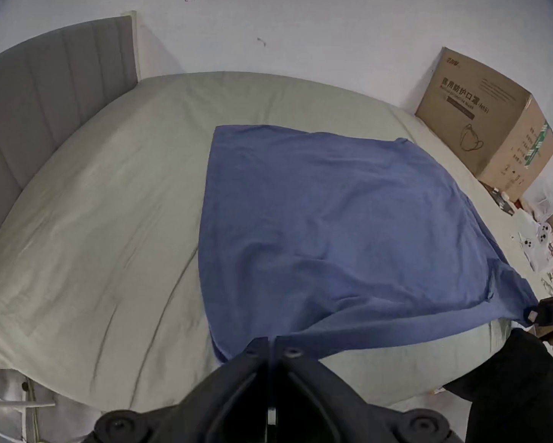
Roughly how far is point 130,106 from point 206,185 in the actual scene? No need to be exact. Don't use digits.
five hundred twenty-five millimetres
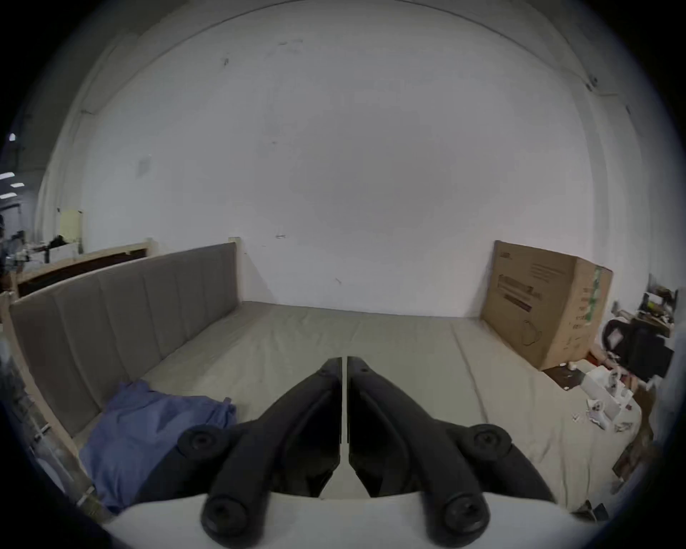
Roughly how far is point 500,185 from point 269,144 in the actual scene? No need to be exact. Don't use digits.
one thousand three hundred ninety-nine millimetres
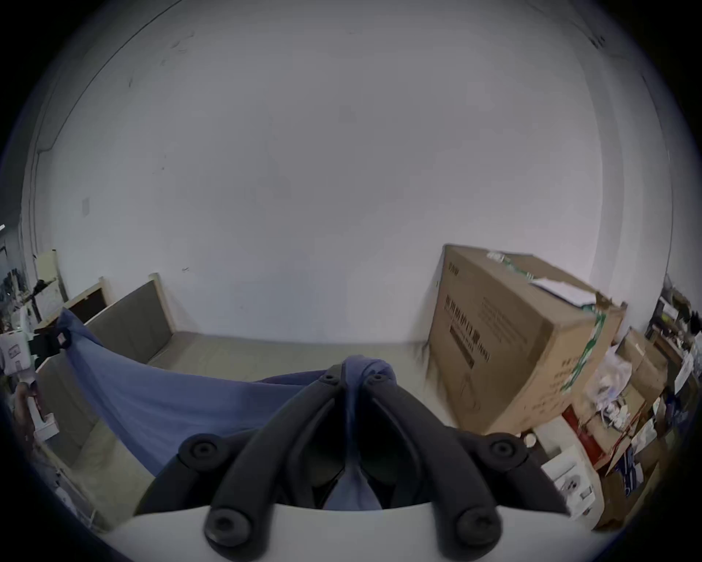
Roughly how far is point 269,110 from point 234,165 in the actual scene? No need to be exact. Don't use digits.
two hundred sixty-four millimetres
